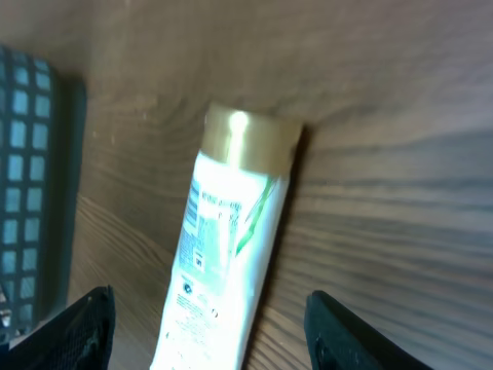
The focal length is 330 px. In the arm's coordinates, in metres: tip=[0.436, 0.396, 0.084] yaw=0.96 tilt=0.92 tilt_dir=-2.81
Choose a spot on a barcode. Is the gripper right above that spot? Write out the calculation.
Barcode: pixel (194, 194)
Where the gripper would land: (353, 265)
Gap right in the picture ≈ -0.069 m
Gap up in the picture ≈ 0.034 m
Picture right, in the arm's axes = (cos(yaw), sin(yaw)) = (cos(0.96), sin(0.96)) = (0.574, 0.819)
Picture up, in the arm's axes = (-sin(yaw), cos(yaw)) = (-0.819, 0.574)
Move = gap right × picture right + gap up × picture up = -0.069 × (0.574, 0.819) + 0.034 × (-0.819, 0.574) = (-0.067, -0.037) m
New position = tip + move = (0.436, 0.396) + (-0.067, -0.037) = (0.369, 0.359) m
Length of the move = √((-0.067)² + (-0.037)²) = 0.077 m
Lined up (within 0.02 m)? 0.077 ≥ 0.02, so no
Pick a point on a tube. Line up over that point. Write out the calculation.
Tube: pixel (239, 183)
Where the gripper would land: (353, 265)
Gap right in the picture ≈ -0.038 m
Gap up in the picture ≈ 0.039 m
Picture right, in the arm's axes = (cos(yaw), sin(yaw)) = (cos(0.96), sin(0.96)) = (0.574, 0.819)
Picture up, in the arm's axes = (-sin(yaw), cos(yaw)) = (-0.819, 0.574)
Move = gap right × picture right + gap up × picture up = -0.038 × (0.574, 0.819) + 0.039 × (-0.819, 0.574) = (-0.054, -0.009) m
New position = tip + move = (0.436, 0.396) + (-0.054, -0.009) = (0.382, 0.387) m
Length of the move = √((-0.054)² + (-0.009)²) = 0.055 m
Lined up to begin with (within 0.02 m)? 0.055 ≥ 0.02, so no
